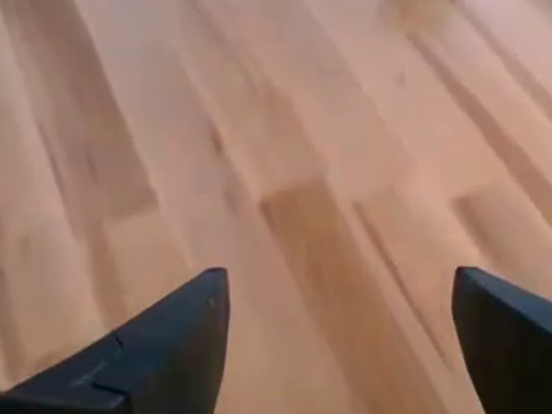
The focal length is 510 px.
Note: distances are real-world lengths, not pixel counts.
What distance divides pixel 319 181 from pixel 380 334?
0.08 meters

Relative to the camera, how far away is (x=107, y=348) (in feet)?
0.23

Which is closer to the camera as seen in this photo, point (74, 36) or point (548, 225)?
point (548, 225)

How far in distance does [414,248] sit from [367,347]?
5.5cm

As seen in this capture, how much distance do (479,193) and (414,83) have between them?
77mm

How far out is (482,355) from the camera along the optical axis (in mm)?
90

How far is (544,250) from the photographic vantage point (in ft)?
0.83

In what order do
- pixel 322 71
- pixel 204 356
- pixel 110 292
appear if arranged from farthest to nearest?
pixel 322 71
pixel 110 292
pixel 204 356

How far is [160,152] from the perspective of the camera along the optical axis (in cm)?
27.4

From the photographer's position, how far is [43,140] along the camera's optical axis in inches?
10.90

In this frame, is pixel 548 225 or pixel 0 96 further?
pixel 0 96

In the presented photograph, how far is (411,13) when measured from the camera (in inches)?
12.71

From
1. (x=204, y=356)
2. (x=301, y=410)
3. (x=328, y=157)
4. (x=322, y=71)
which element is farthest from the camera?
(x=322, y=71)

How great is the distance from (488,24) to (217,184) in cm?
20.5

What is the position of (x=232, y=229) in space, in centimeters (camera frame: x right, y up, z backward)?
(-2.1, -1.1, -25.6)

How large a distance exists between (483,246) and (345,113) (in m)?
0.10

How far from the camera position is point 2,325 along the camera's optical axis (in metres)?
0.23

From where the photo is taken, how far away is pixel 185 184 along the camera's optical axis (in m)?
0.27

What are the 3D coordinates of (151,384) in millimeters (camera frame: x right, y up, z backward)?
(-15, -22, -64)

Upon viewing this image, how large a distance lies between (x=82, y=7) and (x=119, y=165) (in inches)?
4.75

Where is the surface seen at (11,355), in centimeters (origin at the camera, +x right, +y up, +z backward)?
(-11.6, -6.5, -22.8)

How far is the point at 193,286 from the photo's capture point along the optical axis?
96 millimetres

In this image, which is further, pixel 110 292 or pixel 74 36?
pixel 74 36
